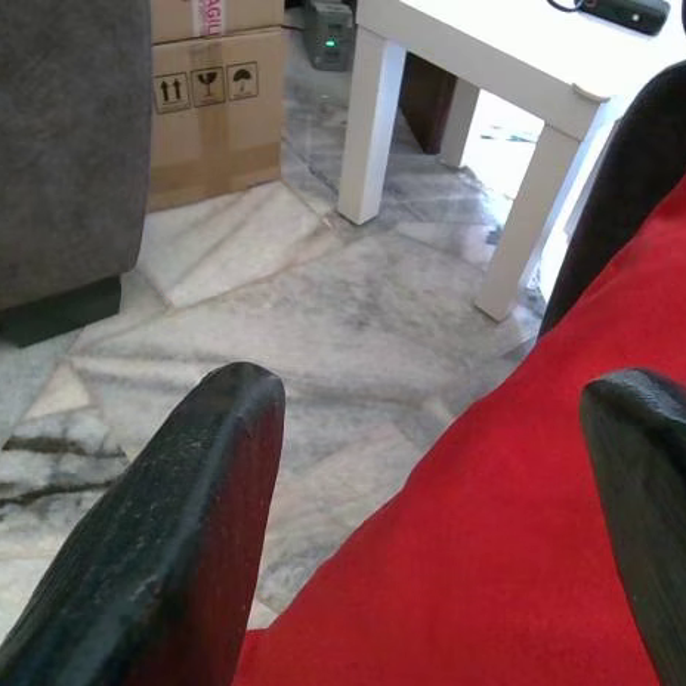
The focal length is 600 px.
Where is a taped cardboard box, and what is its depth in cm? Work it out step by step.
Position in the image: (218, 87)
Endpoints: (214, 196), (219, 39)
Size in the image = sqrt((219 - 214)^2 + (196 - 39)^2) = 157 px
Physical size ≈ 22.8 cm
Distance from the camera = focal length * physical size / size in the image = 600 * 22.8 / 157 = 87.1 cm
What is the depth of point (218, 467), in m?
0.068
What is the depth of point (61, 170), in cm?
56.2
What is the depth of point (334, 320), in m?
0.832
